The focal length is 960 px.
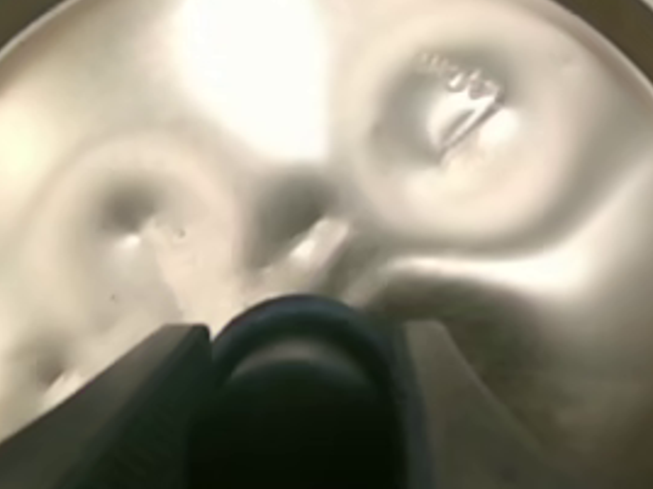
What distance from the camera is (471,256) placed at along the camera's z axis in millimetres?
146

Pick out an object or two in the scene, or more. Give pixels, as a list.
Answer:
- gold lid [342,108]

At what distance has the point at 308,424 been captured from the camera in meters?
0.117

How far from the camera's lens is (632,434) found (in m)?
0.146

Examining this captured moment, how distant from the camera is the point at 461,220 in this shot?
0.480ft

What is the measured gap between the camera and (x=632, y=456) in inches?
5.76
